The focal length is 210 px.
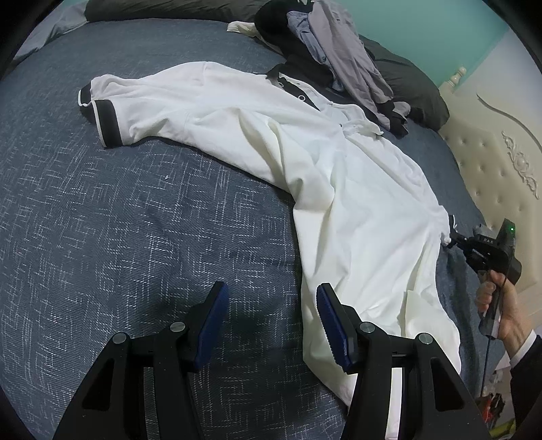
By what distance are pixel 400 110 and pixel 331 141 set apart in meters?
0.610

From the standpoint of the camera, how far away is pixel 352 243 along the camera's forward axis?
17.8cm

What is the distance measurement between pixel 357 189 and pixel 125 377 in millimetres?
256

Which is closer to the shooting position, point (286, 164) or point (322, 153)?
point (286, 164)

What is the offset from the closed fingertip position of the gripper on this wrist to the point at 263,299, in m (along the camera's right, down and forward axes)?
(-0.006, 0.016, 0.016)

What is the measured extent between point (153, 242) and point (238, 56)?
1.365 ft

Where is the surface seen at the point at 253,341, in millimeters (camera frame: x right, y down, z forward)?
(-13, 78, 130)

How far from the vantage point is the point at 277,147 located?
16.6 cm

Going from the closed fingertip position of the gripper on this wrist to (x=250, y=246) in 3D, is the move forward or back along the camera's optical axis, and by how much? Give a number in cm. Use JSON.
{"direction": "forward", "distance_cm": 2.7}

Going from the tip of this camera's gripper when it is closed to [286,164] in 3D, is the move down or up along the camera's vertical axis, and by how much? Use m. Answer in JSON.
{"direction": "up", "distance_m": 0.087}

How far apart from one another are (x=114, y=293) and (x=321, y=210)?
171 mm

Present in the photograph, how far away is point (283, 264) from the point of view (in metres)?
0.164

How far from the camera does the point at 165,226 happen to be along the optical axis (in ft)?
0.432

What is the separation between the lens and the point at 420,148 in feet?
1.892

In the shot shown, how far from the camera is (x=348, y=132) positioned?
0.290 metres

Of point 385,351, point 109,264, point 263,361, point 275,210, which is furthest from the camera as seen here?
point 275,210

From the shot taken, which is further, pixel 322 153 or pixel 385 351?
pixel 322 153

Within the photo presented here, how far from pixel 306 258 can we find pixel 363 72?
0.558 m

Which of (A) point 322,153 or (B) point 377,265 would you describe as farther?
(A) point 322,153

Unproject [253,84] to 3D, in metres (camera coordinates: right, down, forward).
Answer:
(-0.023, -0.191, 0.224)

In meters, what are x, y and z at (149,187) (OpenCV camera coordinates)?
(-0.092, -0.032, 0.135)

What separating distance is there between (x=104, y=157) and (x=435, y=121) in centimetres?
130.8

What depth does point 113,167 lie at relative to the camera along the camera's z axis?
0.125 m

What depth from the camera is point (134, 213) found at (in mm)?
123

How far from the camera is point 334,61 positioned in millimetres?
385

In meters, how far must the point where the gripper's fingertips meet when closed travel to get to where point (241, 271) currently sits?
0.029

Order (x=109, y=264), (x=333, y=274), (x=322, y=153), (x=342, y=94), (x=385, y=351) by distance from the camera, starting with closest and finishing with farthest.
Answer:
(x=385, y=351)
(x=109, y=264)
(x=333, y=274)
(x=322, y=153)
(x=342, y=94)
